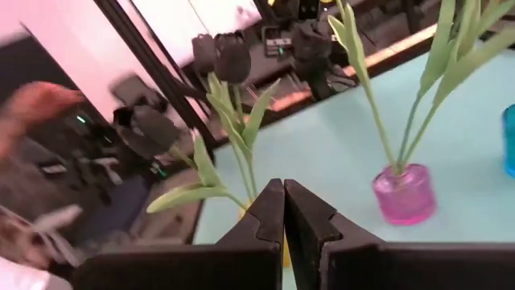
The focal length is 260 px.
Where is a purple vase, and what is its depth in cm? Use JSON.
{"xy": [403, 190], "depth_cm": 31.8}
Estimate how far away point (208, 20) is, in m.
2.932
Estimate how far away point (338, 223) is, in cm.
6.8
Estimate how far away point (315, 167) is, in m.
0.528
